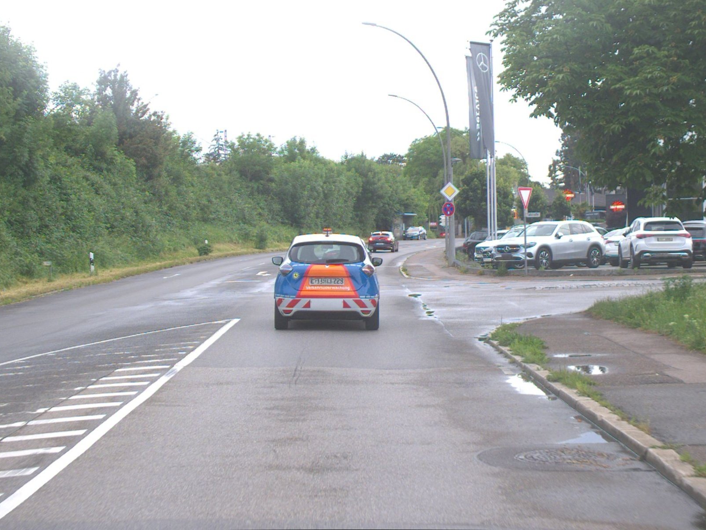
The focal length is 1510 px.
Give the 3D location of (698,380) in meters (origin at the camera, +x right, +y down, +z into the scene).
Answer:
(3.32, 1.11, 14.58)

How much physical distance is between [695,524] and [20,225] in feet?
151

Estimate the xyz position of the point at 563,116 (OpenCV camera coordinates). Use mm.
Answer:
(4219, -2957, 30310)

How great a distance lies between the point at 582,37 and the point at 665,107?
1.83m

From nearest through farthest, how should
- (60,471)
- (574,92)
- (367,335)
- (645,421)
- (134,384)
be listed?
1. (60,471)
2. (645,421)
3. (134,384)
4. (367,335)
5. (574,92)

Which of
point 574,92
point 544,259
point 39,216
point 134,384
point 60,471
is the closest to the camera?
point 60,471

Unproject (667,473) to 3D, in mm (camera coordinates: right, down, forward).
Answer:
(2013, 1324, 9676)

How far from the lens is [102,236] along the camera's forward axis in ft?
212

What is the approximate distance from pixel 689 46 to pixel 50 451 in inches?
693

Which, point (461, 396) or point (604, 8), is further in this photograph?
point (604, 8)

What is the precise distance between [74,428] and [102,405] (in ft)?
5.35

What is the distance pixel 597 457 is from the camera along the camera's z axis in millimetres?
10453

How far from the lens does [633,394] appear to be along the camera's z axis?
1338 cm

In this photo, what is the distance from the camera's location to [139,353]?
1903 cm

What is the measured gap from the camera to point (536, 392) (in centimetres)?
1463

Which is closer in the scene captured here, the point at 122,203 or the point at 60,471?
the point at 60,471

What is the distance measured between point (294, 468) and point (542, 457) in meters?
1.82

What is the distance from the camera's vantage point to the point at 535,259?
164ft

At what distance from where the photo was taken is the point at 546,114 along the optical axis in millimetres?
26844

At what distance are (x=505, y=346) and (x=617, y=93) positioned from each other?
312 inches

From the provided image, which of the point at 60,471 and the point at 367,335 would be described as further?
the point at 367,335

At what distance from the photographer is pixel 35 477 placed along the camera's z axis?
951cm

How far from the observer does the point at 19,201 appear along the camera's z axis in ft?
178
